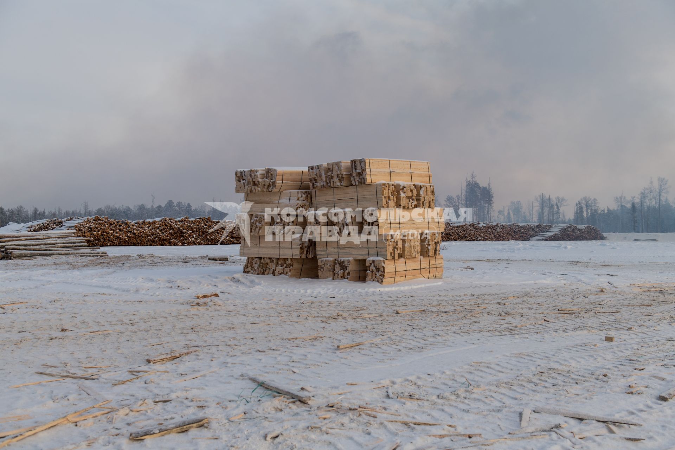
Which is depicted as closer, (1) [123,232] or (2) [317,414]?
(2) [317,414]

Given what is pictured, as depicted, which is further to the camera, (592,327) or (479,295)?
(479,295)

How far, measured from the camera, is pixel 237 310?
7.65 metres

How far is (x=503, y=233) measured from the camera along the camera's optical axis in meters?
39.1

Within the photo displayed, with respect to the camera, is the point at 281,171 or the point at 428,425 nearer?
the point at 428,425

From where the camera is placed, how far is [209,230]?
2875 centimetres

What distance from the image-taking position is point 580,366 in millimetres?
4555

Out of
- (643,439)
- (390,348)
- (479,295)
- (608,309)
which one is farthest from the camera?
(479,295)

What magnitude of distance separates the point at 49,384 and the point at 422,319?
475 centimetres

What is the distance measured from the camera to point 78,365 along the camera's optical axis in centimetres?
452

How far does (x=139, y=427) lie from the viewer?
10.2ft

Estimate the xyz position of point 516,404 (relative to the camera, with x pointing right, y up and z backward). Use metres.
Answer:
(1.38, -1.39, -3.55)

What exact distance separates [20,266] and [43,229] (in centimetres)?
1715

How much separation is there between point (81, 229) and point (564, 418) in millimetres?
27360

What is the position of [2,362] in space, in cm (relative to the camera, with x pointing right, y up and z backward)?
(-333, -137, -459)

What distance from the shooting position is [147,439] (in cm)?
294

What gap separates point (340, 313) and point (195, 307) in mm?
2511

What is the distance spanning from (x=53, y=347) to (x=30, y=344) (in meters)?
0.36

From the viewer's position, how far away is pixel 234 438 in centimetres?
296

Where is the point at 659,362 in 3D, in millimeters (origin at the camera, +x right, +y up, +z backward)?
(3244, -1389, -4645)

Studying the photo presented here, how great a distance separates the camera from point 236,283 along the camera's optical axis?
421 inches

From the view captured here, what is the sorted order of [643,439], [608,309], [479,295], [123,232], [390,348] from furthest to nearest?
[123,232], [479,295], [608,309], [390,348], [643,439]

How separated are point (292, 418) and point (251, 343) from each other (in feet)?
7.47
